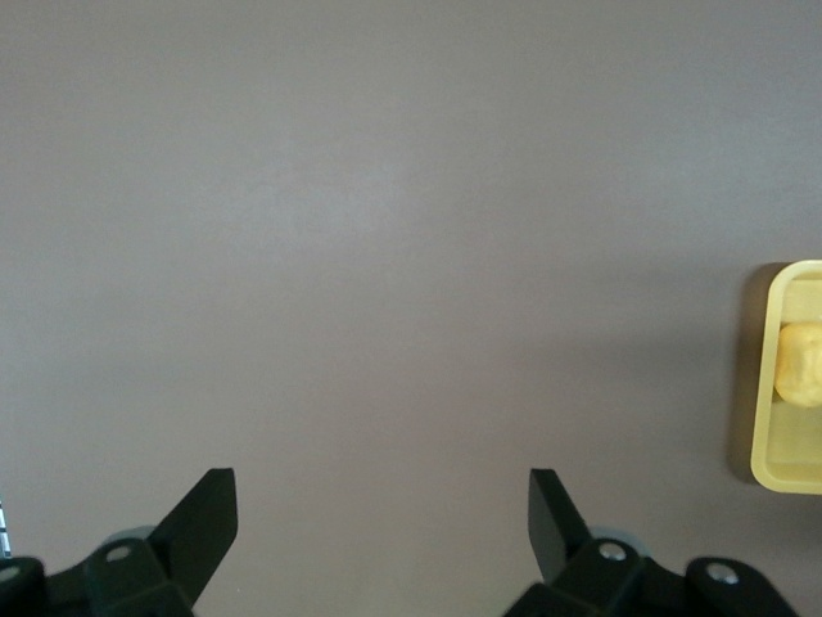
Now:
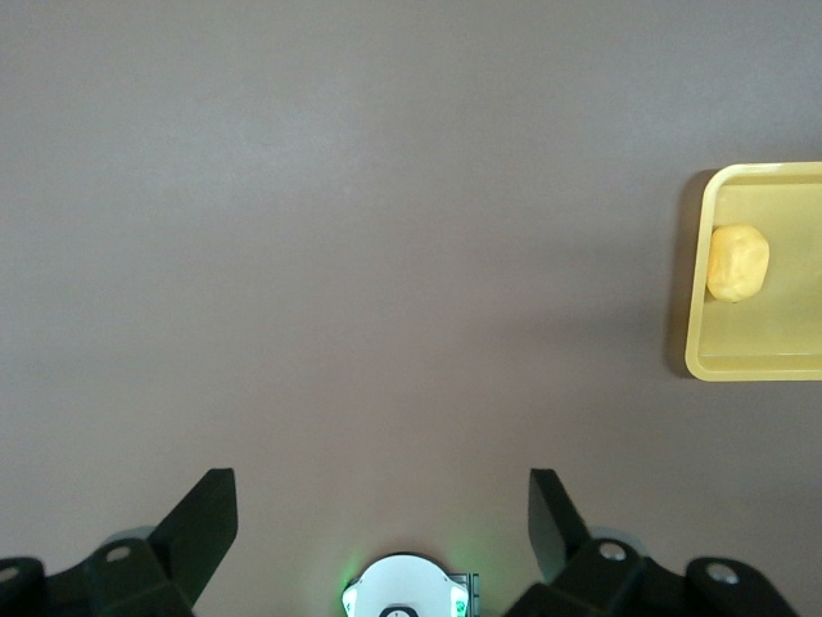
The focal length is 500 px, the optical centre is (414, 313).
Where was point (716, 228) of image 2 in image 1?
[784, 325]
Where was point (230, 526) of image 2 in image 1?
on the gripper
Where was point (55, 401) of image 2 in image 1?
[100, 466]
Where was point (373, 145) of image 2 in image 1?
[418, 231]
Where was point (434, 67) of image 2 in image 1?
[483, 156]
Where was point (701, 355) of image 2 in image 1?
[770, 461]
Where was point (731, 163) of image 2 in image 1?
[802, 258]
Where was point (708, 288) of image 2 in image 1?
[776, 390]
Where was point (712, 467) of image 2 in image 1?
[786, 588]
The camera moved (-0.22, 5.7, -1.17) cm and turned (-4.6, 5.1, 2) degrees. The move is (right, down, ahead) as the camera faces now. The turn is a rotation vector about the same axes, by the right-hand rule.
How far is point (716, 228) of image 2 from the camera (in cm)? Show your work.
In image 1: (784, 325)
Lens distortion: small
Corrected for the turn = (784, 325) rotated by (4.6, -5.1, -2) degrees = (719, 274)
Parallax in y = 274 - 228 = 46 px
Pixels from centre = 274 - 313 = -39 px
Depth = (focal length × move down - pixels from centre × move ahead) / parallax = (500 × 5.7 - (-39) × (-1.17)) / 46 = (2850 - 45.63) / 46 = 2804.37 / 46 = 61.0 cm
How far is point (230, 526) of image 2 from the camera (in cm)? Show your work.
In image 1: it moves with the camera, so can't triangulate
Depth ≈ 14.7 cm
